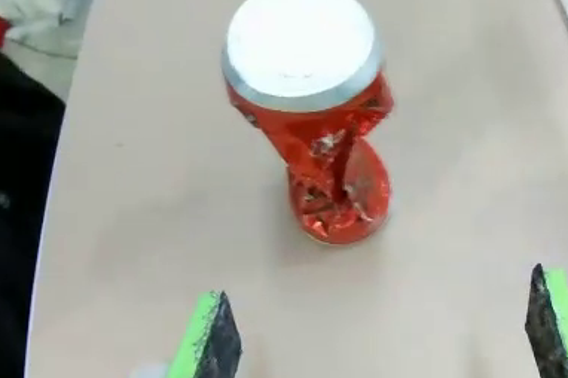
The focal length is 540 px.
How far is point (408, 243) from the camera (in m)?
0.25
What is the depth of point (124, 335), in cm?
25.6
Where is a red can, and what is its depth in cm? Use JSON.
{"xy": [302, 57], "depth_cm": 16.3}
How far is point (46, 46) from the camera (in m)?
1.78
